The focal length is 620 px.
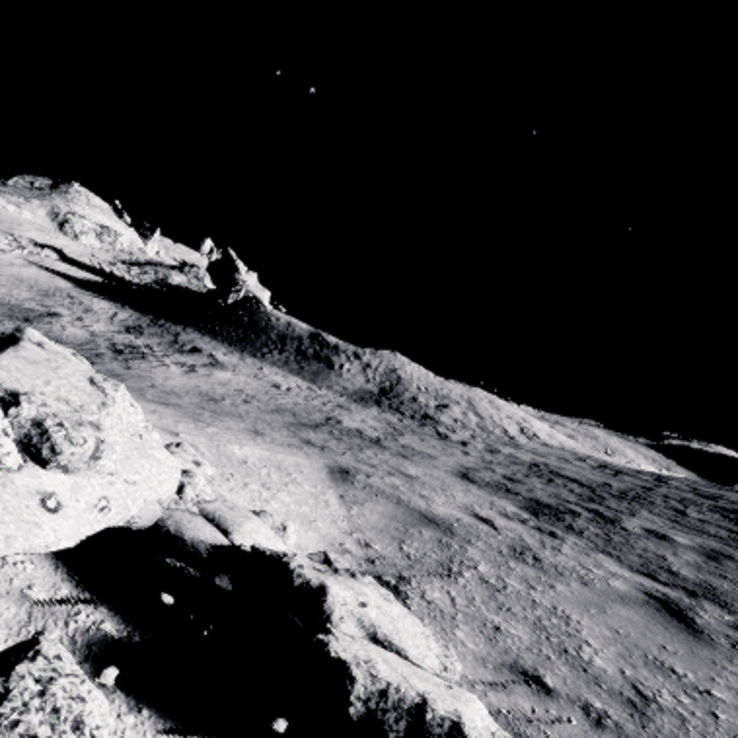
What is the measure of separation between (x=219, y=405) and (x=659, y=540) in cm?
866

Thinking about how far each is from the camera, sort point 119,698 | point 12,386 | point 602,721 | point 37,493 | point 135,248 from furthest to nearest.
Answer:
point 135,248 → point 602,721 → point 12,386 → point 37,493 → point 119,698

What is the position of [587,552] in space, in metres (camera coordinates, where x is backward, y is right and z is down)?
(-7.93, 2.72, 2.36)

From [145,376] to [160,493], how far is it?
12.8 meters

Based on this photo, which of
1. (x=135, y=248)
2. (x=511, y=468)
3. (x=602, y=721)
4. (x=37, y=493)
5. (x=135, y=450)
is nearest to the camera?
(x=37, y=493)

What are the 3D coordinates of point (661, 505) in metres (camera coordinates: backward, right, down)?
(-13.82, 6.20, 3.03)

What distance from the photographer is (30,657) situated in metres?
1.71

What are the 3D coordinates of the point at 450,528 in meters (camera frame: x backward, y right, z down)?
(-7.06, 0.91, 1.86)

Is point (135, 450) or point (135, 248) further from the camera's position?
point (135, 248)

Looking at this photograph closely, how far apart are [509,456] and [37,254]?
32.3m

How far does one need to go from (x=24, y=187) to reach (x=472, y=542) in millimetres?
59069

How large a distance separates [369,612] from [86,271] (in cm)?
4118

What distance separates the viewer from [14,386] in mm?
2852

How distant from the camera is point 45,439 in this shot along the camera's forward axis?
2.61 m

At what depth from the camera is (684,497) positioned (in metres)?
15.6

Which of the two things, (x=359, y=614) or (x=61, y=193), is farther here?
(x=61, y=193)

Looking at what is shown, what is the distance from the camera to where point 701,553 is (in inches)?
367

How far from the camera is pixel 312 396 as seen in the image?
22728mm

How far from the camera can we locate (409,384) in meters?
30.8

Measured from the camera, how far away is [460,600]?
16.7ft

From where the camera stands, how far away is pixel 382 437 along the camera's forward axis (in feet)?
52.1

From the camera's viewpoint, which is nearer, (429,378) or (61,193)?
(429,378)

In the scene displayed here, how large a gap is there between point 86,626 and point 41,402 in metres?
1.06
